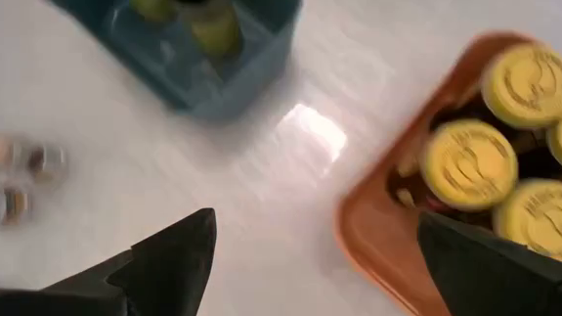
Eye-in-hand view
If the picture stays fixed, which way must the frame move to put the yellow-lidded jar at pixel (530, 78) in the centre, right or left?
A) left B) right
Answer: B
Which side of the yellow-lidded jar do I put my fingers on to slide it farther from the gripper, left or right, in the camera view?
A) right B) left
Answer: B
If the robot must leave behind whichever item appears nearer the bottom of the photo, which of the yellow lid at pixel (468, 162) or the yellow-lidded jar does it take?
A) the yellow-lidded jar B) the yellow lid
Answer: A
